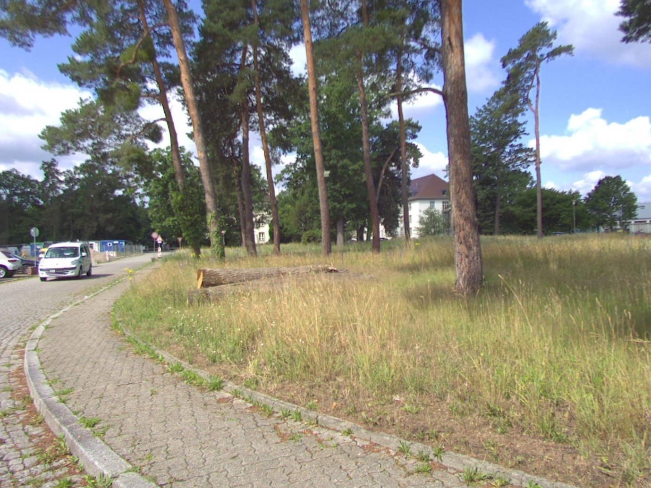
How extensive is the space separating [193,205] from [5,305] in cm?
1609

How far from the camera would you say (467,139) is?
8.39 m

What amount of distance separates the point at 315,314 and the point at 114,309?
6.69 m

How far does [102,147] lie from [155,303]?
22.3 metres

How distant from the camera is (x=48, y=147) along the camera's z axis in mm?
25388

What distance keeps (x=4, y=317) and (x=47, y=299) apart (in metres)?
4.24

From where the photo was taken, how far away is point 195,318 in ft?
24.3

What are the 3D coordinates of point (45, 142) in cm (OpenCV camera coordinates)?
(-1565, -553, 2604)

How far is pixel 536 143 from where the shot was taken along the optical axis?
4926 centimetres

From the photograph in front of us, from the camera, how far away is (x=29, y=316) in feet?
36.0

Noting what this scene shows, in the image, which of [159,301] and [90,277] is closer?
[159,301]

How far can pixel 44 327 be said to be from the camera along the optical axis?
8.82 meters

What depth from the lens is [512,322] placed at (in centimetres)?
581

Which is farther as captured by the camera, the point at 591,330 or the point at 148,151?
the point at 148,151

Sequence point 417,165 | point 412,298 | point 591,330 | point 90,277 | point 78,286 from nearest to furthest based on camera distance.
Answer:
1. point 591,330
2. point 412,298
3. point 78,286
4. point 90,277
5. point 417,165

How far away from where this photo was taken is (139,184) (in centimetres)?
3012

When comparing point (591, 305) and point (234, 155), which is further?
point (234, 155)

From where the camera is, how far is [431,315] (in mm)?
6445

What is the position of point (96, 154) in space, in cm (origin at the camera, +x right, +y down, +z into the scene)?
(-1399, -534, 2846)

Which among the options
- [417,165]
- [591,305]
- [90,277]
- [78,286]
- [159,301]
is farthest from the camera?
[417,165]

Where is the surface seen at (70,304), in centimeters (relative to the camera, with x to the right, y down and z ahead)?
(-751, 173, 1369)

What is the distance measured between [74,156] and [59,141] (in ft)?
5.68

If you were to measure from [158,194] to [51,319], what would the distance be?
219ft
